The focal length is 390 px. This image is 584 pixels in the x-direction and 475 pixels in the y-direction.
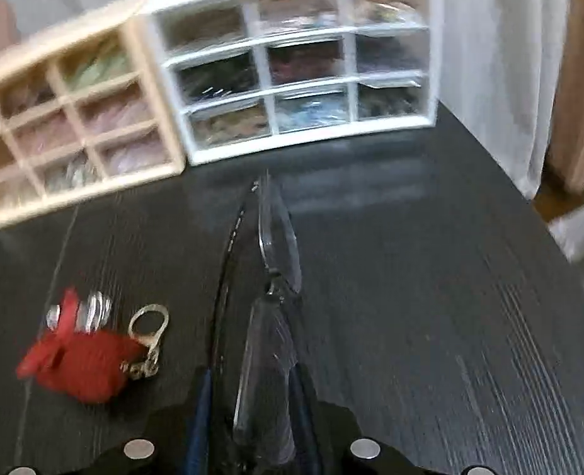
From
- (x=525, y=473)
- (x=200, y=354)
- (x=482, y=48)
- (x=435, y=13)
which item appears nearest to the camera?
(x=525, y=473)

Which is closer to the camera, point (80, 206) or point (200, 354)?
point (200, 354)

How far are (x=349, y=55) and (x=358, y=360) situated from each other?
0.614ft

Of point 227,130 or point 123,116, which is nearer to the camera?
point 123,116

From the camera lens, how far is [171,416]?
3.42 inches

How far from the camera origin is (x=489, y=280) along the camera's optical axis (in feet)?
0.57

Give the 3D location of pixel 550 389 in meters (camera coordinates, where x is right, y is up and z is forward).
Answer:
(0.115, -0.061, 0.132)

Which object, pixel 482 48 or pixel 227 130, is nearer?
pixel 227 130

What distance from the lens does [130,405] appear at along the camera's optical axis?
14.8 centimetres

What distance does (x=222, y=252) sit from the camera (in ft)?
0.67

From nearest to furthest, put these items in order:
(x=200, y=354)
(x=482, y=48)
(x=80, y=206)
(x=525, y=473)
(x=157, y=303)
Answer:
(x=525, y=473), (x=200, y=354), (x=157, y=303), (x=80, y=206), (x=482, y=48)

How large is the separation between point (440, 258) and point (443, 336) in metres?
0.04

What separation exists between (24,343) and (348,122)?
25.4cm

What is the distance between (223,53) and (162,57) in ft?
0.12

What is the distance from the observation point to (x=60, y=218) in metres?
0.25

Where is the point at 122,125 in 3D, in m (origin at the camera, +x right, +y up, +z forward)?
(-0.111, 0.078, 0.236)

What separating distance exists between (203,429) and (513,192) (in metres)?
0.22

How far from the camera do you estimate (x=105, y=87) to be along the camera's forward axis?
8.35 inches

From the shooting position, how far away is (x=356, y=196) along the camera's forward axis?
225 mm

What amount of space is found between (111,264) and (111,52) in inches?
5.14

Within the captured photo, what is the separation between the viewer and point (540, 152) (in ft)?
2.81

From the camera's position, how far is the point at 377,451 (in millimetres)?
76

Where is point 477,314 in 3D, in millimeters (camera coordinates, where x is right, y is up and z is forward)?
(87, -33, 163)
